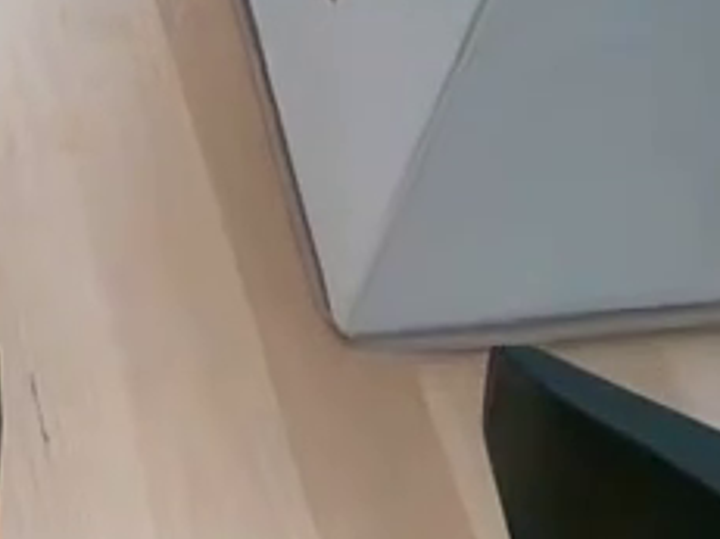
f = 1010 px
Input: What is the depth value of point (331,191)? Measure in inches.
Output: About 13.3 inches
Input: What is the depth value of point (400,85)? Measure in inches.
Output: About 10.8 inches
Input: What is the depth value of point (179,403)? Measure in inches.
Output: About 12.7 inches
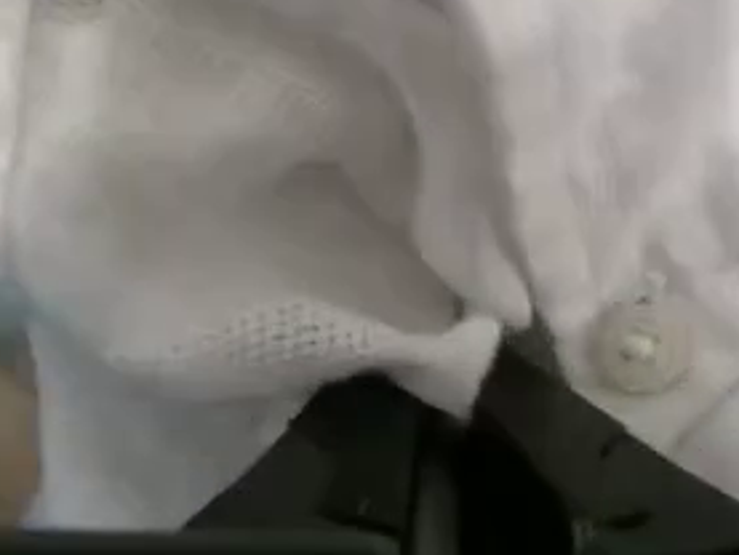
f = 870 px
Input: What is the depth value of point (574,4)? Measure in inches.
Output: About 4.3 inches
Input: What is the depth value of point (462,169)? Measure in inches.
Output: About 4.3 inches
Input: What is the depth value of point (654,20)? Measure in inches.
Output: About 4.5 inches
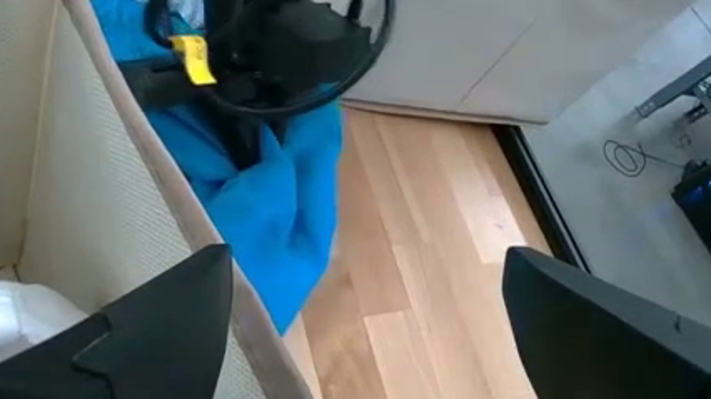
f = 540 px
Input: What is the depth value of point (299,167)? Measure in inches.
Output: About 15.7 inches
Input: What is the depth value of point (650,85)? Measure in inches.
Output: About 149.3 inches
Input: What is the depth value of point (249,252)? Measure in inches.
Output: About 13.7 inches
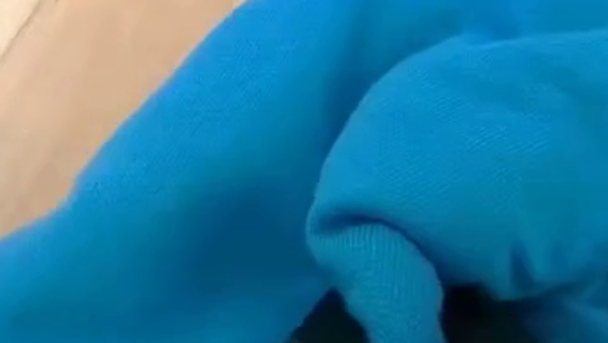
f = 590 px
Input: What is the depth value of point (193,253)? Measure in inches.
Output: About 3.7 inches
Input: What is the depth value of point (64,280)? Measure in inches.
Output: About 3.6 inches
Input: What is the depth value of point (134,282)? Measure in inches.
Output: About 3.7 inches
